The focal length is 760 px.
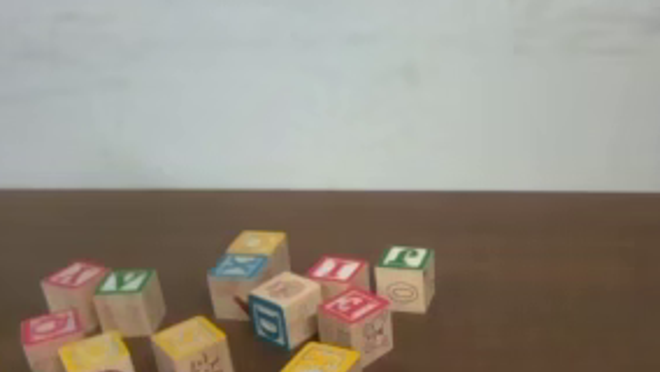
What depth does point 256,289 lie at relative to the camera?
0.440m

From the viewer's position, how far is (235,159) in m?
0.665

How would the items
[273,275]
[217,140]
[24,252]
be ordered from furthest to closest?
1. [217,140]
2. [24,252]
3. [273,275]

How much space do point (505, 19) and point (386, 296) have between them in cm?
24.1

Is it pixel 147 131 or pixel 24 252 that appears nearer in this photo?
pixel 24 252

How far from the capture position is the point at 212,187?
0.681 meters

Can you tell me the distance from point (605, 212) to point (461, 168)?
123mm

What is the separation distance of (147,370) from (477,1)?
13.70 inches

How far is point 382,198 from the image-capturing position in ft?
2.063

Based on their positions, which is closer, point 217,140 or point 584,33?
point 584,33

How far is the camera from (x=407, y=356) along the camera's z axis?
415mm

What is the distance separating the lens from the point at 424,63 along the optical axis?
1.950 ft

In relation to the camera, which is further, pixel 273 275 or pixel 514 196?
pixel 514 196

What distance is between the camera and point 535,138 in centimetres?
59.7

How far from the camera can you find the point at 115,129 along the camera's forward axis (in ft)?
2.228

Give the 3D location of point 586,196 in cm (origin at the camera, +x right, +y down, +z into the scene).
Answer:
(20.9, 0.8, 59.6)

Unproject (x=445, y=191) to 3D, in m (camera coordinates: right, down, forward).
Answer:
(0.097, 0.005, 0.628)

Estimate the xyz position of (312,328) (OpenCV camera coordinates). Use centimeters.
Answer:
(-0.9, 8.2, 42.8)

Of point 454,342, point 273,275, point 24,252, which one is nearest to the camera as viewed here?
point 454,342

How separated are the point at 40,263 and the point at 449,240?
0.976ft

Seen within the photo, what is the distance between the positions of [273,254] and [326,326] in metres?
0.082

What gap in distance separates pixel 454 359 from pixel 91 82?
1.339 feet

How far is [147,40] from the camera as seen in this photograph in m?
0.640
